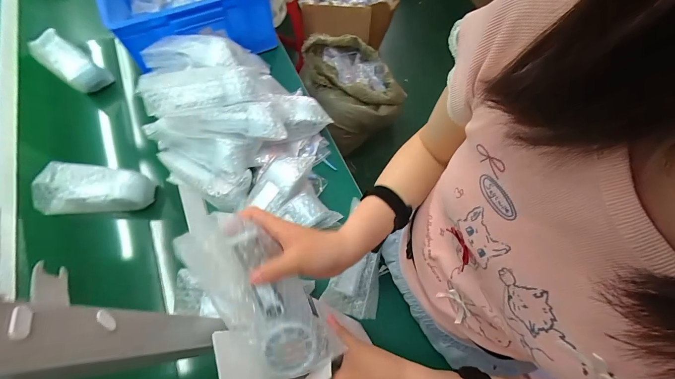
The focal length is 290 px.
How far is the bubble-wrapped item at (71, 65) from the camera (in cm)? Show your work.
Opposite edges: (37, 37), (102, 88)
Actual span ≈ 20.1 cm
Span in pixels = √((102 - 37)² + (88 - 37)²) = 83 px
Depth = focal length · actual span / span in pixels = 290 · 20.1 / 83 = 70.2 cm
